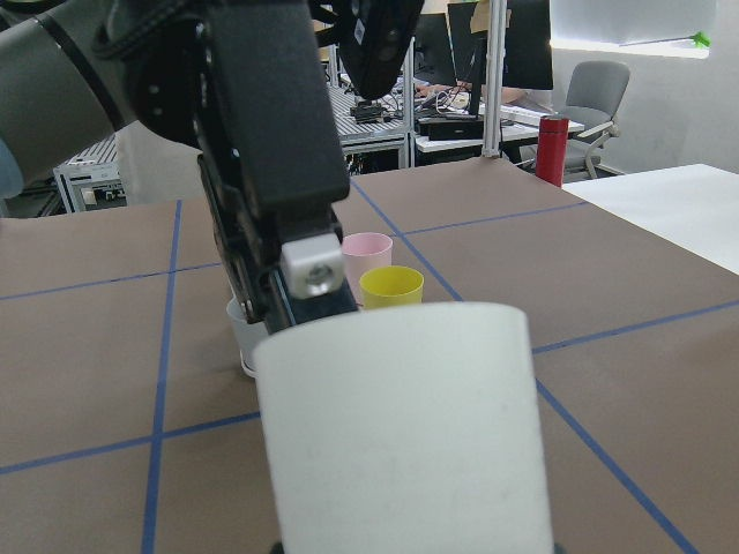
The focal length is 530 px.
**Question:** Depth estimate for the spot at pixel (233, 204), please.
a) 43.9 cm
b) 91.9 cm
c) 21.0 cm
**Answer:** c) 21.0 cm

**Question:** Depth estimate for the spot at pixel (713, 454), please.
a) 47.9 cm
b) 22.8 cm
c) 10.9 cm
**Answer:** a) 47.9 cm

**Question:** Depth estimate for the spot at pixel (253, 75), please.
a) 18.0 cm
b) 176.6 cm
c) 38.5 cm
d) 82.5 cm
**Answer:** a) 18.0 cm

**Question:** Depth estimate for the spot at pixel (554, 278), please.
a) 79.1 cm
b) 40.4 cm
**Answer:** a) 79.1 cm

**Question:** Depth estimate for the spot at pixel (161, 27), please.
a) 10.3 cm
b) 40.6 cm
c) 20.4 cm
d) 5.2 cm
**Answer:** c) 20.4 cm

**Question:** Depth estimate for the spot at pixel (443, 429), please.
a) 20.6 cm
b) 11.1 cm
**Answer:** b) 11.1 cm

